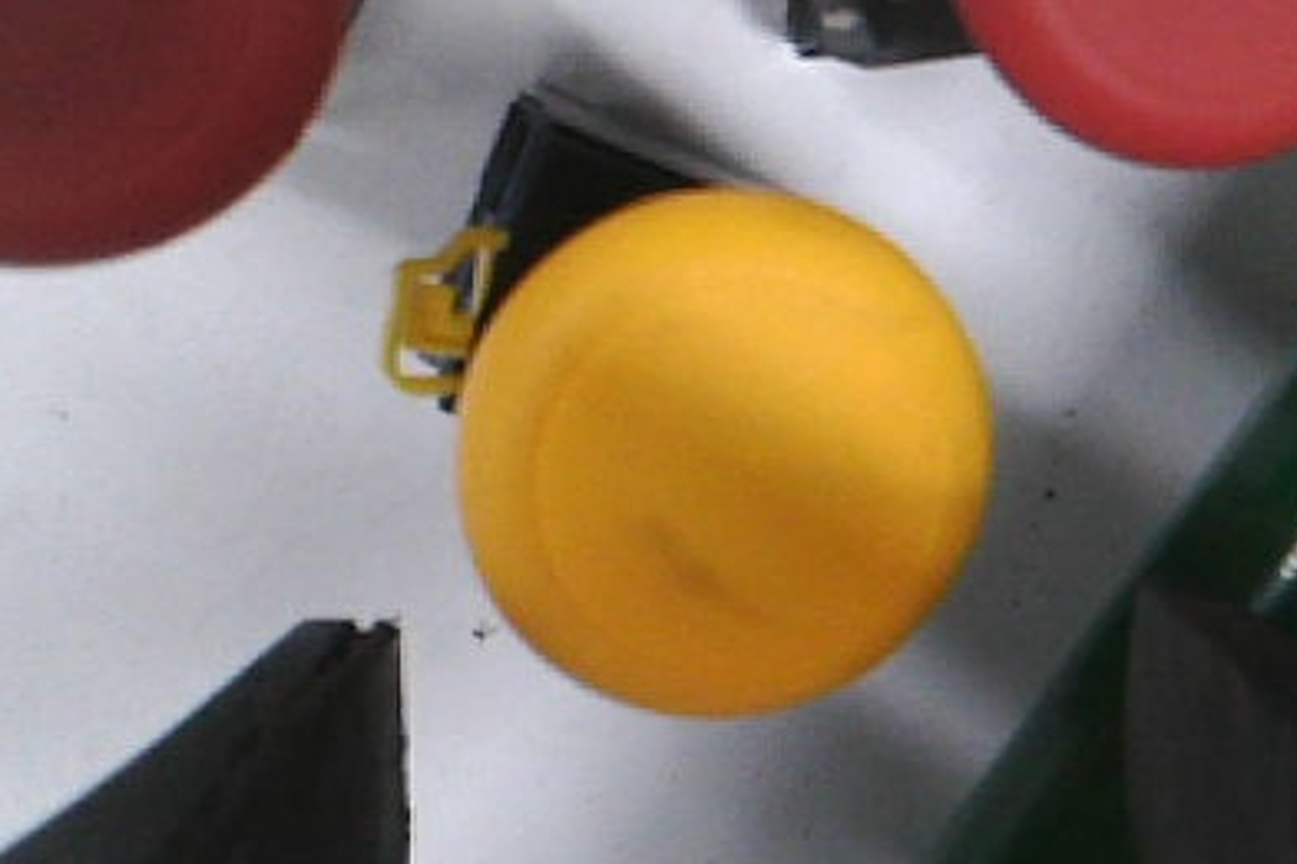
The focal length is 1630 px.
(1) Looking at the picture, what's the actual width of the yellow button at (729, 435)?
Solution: 1.5 inches
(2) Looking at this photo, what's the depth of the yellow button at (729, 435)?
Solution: 4.4 inches
